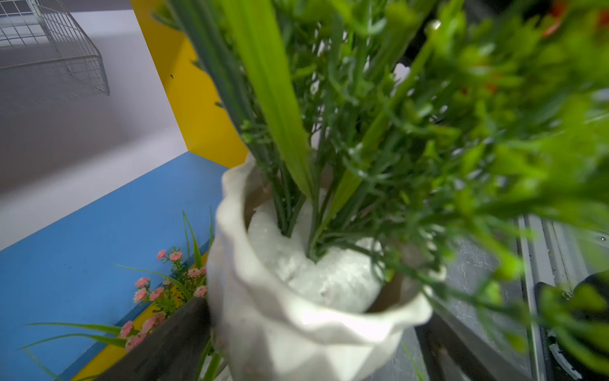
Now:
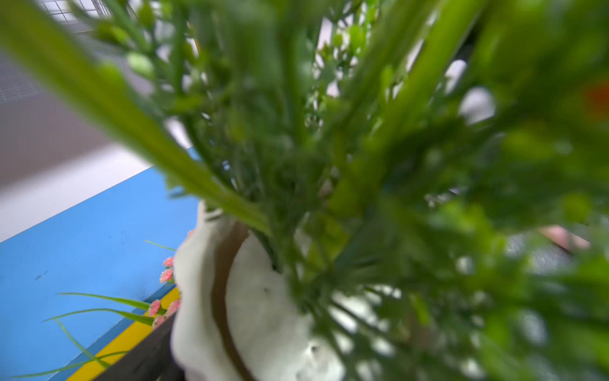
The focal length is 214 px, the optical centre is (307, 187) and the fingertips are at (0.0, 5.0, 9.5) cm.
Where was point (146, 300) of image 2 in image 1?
[116, 323]
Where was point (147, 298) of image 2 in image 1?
[118, 322]
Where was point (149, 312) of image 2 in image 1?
[121, 334]
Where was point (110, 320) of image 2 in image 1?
[82, 345]
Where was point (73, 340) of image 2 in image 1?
[44, 368]
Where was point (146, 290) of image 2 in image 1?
[116, 315]
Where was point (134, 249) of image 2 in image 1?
[103, 274]
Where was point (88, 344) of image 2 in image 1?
[61, 371]
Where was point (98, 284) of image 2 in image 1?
[63, 312]
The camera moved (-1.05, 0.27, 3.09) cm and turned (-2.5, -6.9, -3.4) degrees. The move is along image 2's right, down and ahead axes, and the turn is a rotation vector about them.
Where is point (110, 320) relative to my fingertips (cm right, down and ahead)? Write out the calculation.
Match in image 1: (82, 345)
Lens distortion: small
Corrected for the turn = (82, 345) rotated by (2.5, 6.9, 3.4) degrees = (128, 304)
Disparity in x = 128 - 110 = 18 px
Pixels from centre = 128 - 307 = -179 px
Depth = (focal length × move right - pixels from centre × move ahead) / disparity = (214 × (-1.05) - (-179) × 3.09) / 18 = (-224.7 - (-553.11)) / 18 = 328.41 / 18 = 18.2 cm
Right of the camera ≈ -16.8 cm
Down from the camera ≈ 10.6 cm
From the fingertips = (right, down, depth) - fingertips = (-16.8, 10.6, 18.2) - (0.0, 5.0, 9.5) = (-16.8, 5.6, 8.7) cm
Would closing now pinch that exact spot? no
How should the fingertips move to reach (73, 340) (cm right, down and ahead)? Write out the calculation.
Match in image 1: (44, 368)
Lens distortion: small
Corrected for the turn = (44, 368) rotated by (2.5, 6.9, 3.4) degrees = (99, 319)
Disparity in x = 99 - 73 = 26 px
Pixels from centre = 99 - 307 = -208 px
Depth = (focal length × move right - pixels from centre × move ahead) / disparity = (214 × (-1.05) - (-208) × 3.09) / 26 = (-224.7 - (-642.72)) / 26 = 418.02 / 26 = 16.1 cm
Right of the camera ≈ -17.6 cm
Down from the camera ≈ 10.8 cm
From the fingertips = (right, down, depth) - fingertips = (-17.6, 10.8, 16.1) - (0.0, 5.0, 9.5) = (-17.6, 5.8, 6.6) cm
Would closing now pinch that exact spot? no
